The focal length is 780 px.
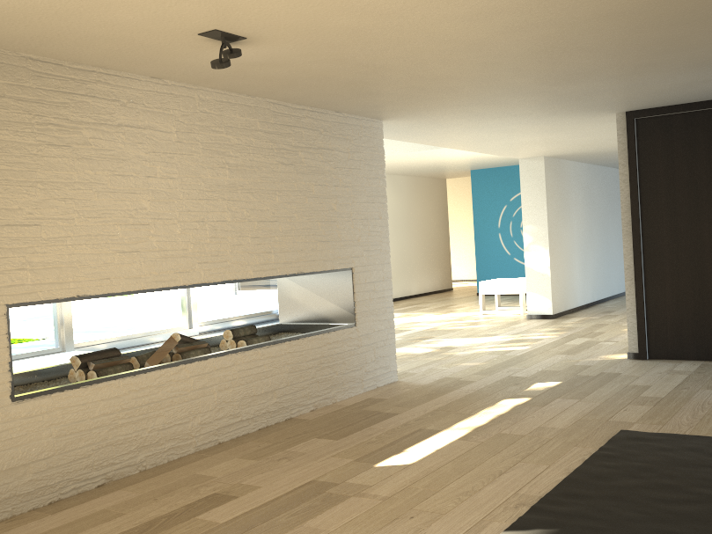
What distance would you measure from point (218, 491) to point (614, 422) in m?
2.14

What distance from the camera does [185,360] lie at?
413cm

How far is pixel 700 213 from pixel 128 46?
4.36 metres

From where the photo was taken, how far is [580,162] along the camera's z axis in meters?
10.4

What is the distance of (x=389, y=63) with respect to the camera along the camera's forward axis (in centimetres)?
395

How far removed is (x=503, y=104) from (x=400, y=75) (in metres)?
1.38

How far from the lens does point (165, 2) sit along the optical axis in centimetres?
280

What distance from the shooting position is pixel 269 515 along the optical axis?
310cm

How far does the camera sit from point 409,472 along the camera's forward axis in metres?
3.54

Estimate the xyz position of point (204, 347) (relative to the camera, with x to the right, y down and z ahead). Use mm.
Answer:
(-885, 473, 4603)

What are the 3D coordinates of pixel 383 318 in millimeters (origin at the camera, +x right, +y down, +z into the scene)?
(201, 380, 5722)

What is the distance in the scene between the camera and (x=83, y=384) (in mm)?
3604

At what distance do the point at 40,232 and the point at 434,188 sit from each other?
38.7 ft

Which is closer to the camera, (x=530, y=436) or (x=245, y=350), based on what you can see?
(x=530, y=436)

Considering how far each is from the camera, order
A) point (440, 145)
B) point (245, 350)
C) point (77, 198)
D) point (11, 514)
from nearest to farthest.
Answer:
point (11, 514) → point (77, 198) → point (245, 350) → point (440, 145)

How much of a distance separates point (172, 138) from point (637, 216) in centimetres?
371

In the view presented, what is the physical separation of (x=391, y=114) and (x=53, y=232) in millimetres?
2781

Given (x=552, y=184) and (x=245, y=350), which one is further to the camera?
(x=552, y=184)

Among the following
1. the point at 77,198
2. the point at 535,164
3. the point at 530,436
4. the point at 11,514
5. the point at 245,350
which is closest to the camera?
the point at 11,514

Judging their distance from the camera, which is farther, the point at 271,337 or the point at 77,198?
the point at 271,337

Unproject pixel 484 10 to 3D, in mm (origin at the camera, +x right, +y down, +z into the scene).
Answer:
(515, -1029, 3098)

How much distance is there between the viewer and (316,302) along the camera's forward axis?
561cm

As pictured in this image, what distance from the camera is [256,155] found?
4.62 metres
